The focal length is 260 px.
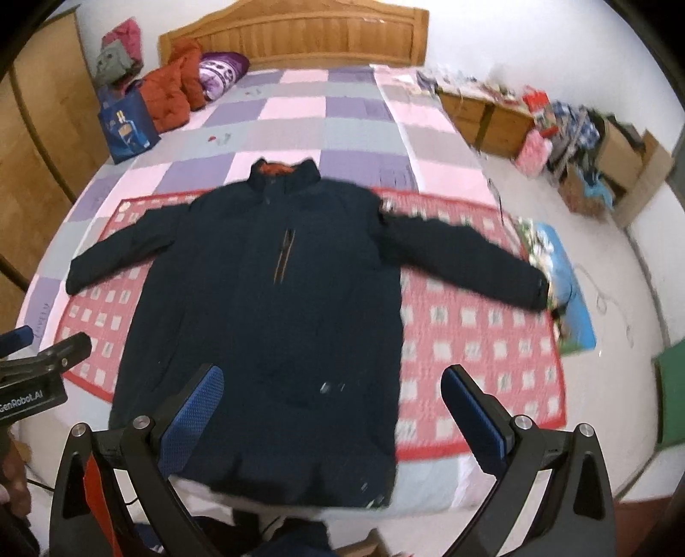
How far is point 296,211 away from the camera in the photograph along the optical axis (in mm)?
649

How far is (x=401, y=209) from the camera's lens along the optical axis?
0.69 meters

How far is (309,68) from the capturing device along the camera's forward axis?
1380mm

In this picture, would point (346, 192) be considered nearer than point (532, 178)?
Yes

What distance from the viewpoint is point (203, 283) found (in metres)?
0.54

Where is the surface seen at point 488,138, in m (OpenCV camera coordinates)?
(1.189, -1.177, 1.537)

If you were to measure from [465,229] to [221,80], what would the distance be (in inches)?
61.59

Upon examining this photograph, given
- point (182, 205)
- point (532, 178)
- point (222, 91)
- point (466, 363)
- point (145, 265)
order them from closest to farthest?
point (466, 363), point (145, 265), point (182, 205), point (222, 91), point (532, 178)

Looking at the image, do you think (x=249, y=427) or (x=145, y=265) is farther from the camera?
(x=145, y=265)

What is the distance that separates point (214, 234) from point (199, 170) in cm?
40.0

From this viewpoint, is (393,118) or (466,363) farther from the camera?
(393,118)

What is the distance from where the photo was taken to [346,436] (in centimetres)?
39.2

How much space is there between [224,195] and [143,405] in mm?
594

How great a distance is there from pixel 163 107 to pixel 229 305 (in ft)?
4.30

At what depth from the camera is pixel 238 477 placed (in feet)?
1.14

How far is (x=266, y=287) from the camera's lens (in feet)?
1.76

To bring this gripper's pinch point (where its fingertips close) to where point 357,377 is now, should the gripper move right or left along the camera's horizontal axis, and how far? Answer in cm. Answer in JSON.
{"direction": "right", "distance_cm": 3.9}

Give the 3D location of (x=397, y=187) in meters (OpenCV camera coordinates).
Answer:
(0.191, -0.313, 0.744)

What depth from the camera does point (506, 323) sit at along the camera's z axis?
52.8 centimetres

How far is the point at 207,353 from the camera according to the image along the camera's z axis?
0.46 metres

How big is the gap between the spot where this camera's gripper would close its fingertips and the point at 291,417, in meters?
0.34

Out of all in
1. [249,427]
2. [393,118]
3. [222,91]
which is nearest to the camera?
[249,427]

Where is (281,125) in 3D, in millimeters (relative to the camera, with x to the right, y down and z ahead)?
(-226, -699, 947)

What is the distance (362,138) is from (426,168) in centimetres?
27.3

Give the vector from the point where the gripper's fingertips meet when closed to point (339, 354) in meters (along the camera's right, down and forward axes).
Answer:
(0.006, 0.079, 0.339)

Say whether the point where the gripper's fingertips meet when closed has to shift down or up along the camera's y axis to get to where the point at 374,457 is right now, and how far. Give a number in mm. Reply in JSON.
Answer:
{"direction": "down", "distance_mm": 239}

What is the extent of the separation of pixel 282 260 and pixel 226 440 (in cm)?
38.7
